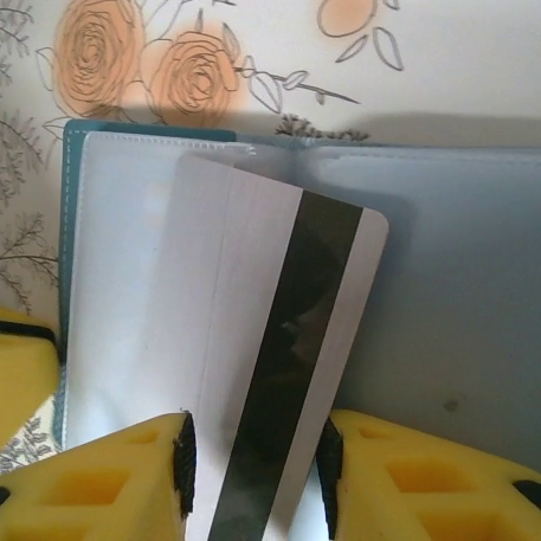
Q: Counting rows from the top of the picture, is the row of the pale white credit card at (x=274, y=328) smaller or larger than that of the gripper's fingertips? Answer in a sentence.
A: The row number is smaller for the pale white credit card at (x=274, y=328).
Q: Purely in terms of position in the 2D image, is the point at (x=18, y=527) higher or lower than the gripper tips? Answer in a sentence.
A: In the 2D image, the point at (x=18, y=527) appears lower than the gripper tips.
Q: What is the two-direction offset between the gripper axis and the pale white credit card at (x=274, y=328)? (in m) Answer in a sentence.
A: Move 0.003 m right and 0.021 m up to align with the pale white credit card at (x=274, y=328).
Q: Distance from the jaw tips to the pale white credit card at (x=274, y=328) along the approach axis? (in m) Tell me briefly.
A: The pale white credit card at (x=274, y=328): 0.006 m.
